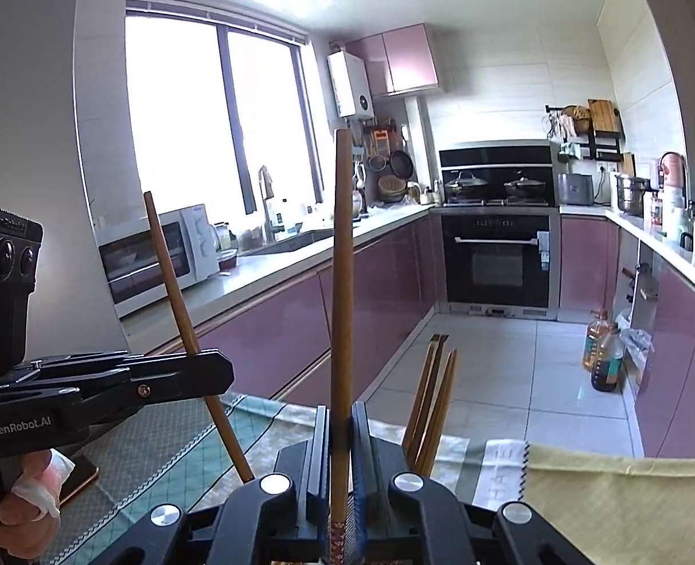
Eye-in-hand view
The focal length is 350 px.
Which is the more faraway one, the point at (135,66) or the point at (256,391)? -> The point at (135,66)
which is deeper the point at (528,423) or the point at (309,170) -> The point at (309,170)
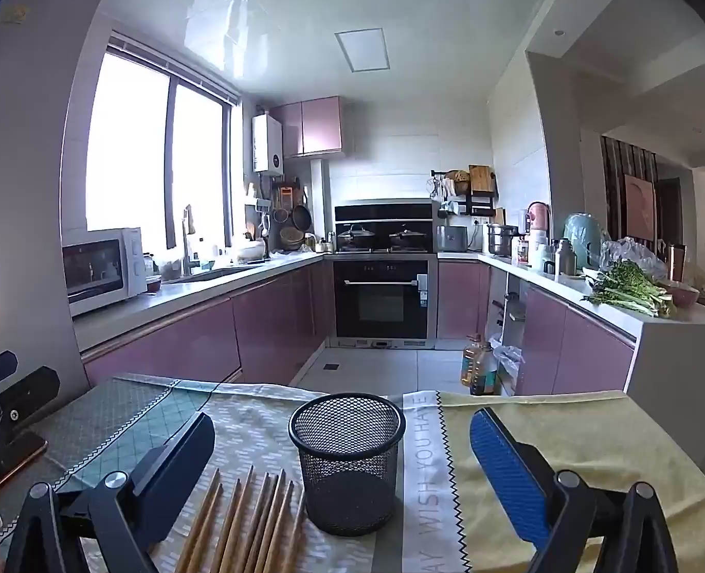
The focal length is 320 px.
Which is the more faraway one, the point at (586,267) or the point at (580,369)? -> The point at (586,267)
which is deeper the point at (215,176) or the point at (464,477) -> The point at (215,176)
